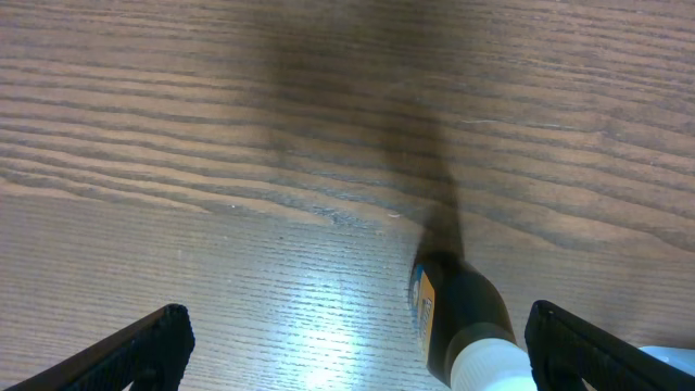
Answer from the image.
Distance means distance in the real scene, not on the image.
Operator: Please compute the straight-line distance between the spot at pixel <33, 80> and the spot at pixel <340, 252>.
Robot: approximately 21.3 centimeters
Operator: How far does the camera sit from the spot at pixel <33, 80>?
Robot: approximately 21.1 centimeters
Operator: depth of the spot at pixel <459, 187>
Robot: approximately 21.1 centimeters
Operator: From the viewpoint of this shot, is the spot at pixel <227, 109> under 50 centimeters away? (yes/no)
Robot: yes
